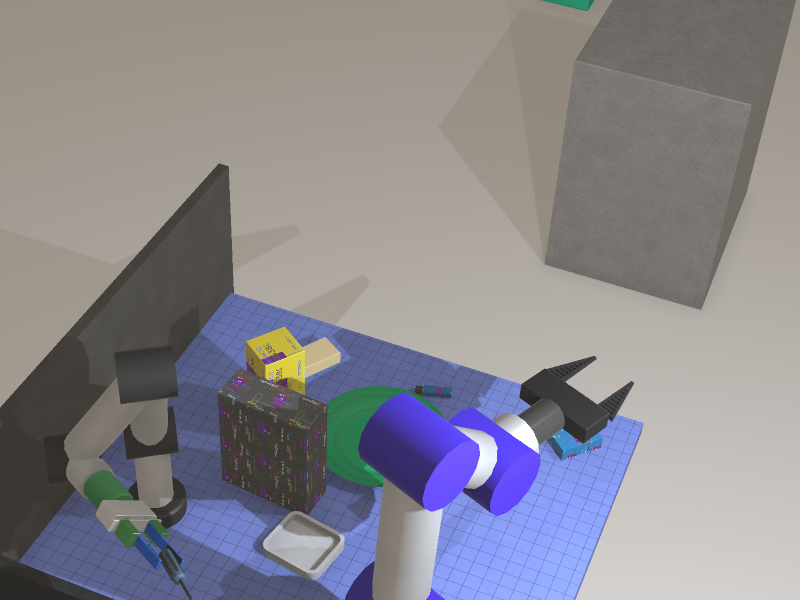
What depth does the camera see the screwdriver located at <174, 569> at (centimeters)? Looks like 194cm.
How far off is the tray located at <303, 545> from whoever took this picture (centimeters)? Looks like 228cm.
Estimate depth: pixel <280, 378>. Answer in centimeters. Maybe 237cm.
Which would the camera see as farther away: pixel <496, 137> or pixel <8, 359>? Pixel <496, 137> is further.
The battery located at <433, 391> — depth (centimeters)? Looks like 255cm.
